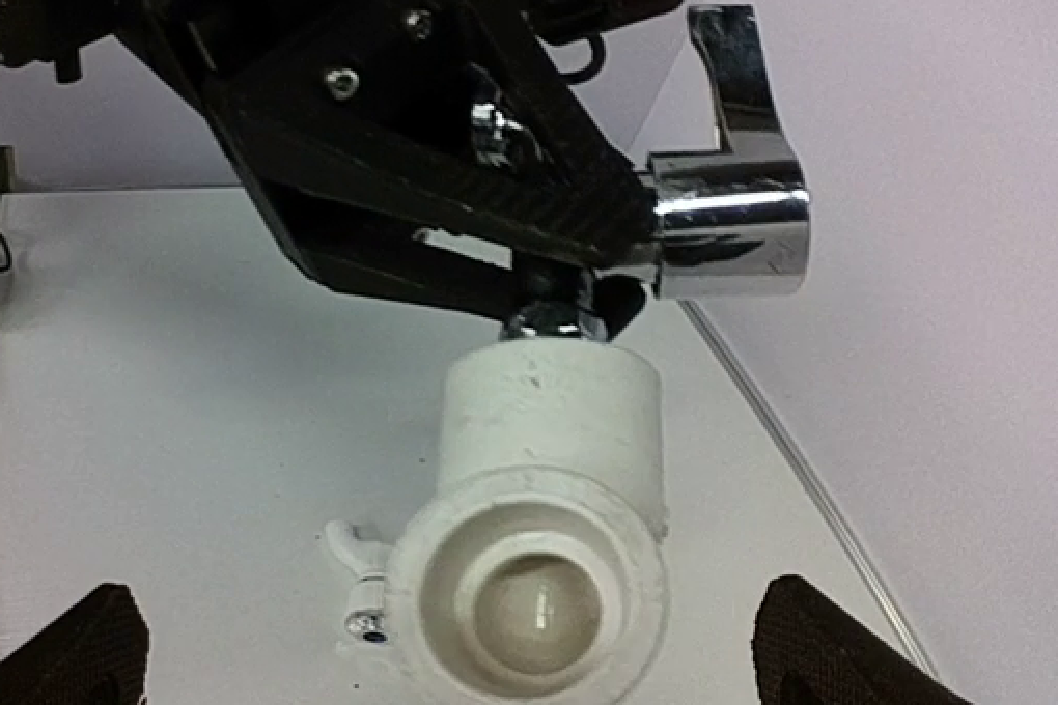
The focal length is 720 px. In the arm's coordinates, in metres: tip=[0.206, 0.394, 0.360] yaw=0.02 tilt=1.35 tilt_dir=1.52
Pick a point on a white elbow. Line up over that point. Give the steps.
White elbow: pixel (540, 567)
Going straight down, the gripper lands at: (467, 624)
Gap right in the picture ≈ 0.006 m
Gap up in the picture ≈ 0.005 m
Picture right, in the arm's axes = (cos(yaw), sin(yaw)) = (cos(0.02), sin(0.02)) = (1.000, 0.020)
Picture up, in the arm's axes = (-sin(yaw), cos(yaw)) = (-0.020, 1.000)
Move = gap right × picture right + gap up × picture up = 0.006 × (1.000, 0.020) + 0.005 × (-0.020, 1.000) = (0.006, 0.005) m
Goal = tip + move = (0.206, 0.394) + (0.006, 0.005) = (0.212, 0.399) m
Length of the move = √(0.006² + 0.005²) = 0.008 m
Already lined up (within 0.02 m)? 0.008 < 0.02, so yes
